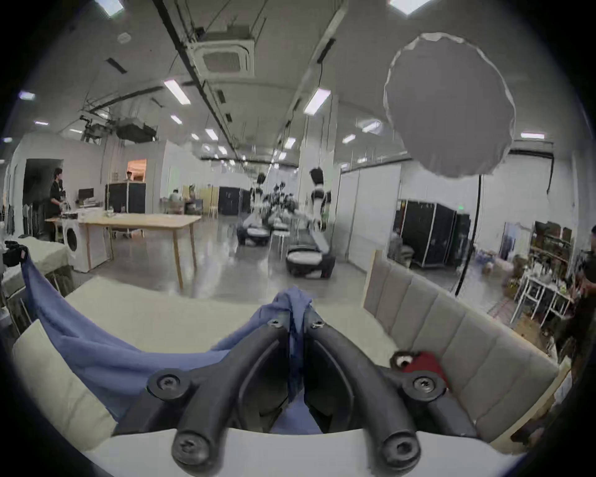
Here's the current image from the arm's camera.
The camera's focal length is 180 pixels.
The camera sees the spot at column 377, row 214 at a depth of 2.57 meters.
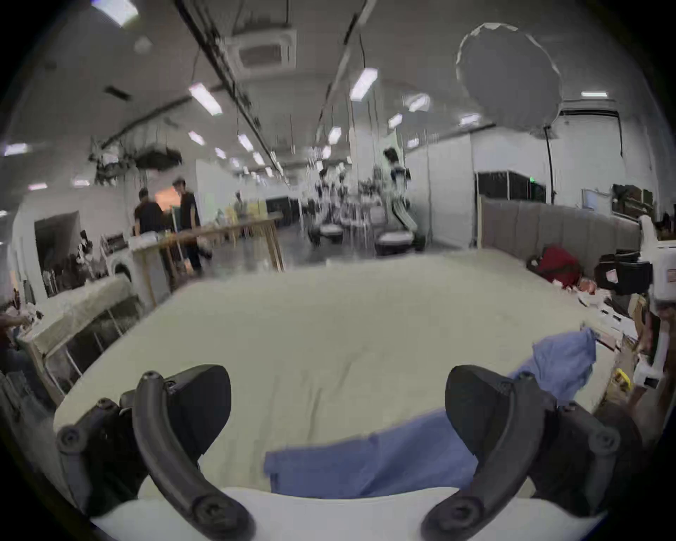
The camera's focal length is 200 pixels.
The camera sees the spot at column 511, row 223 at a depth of 0.87 meters.
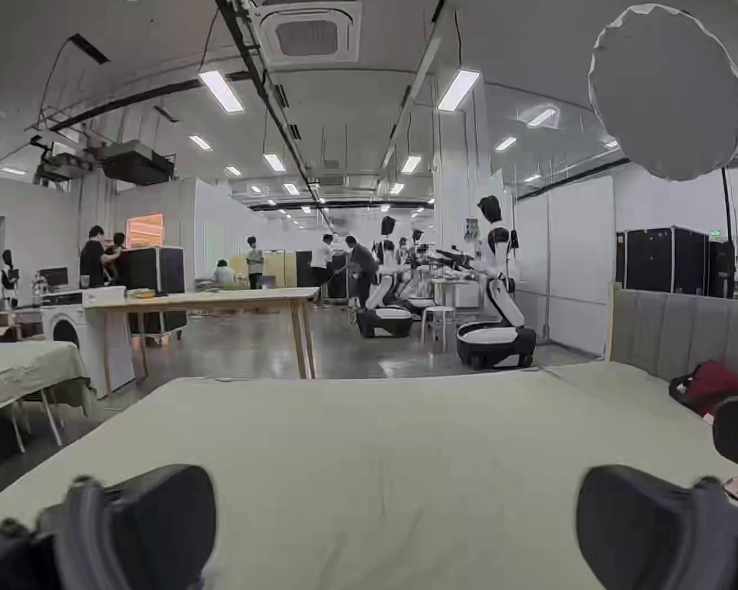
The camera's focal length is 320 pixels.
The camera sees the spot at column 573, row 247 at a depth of 2.90 meters.
